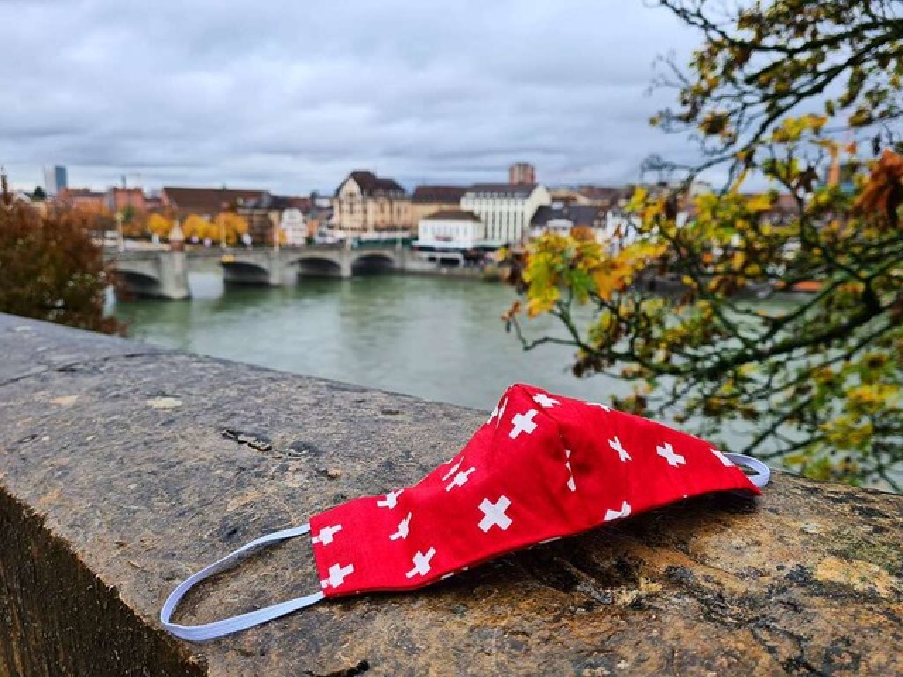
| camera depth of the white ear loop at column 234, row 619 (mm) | 358 |
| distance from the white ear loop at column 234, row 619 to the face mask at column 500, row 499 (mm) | 113 |
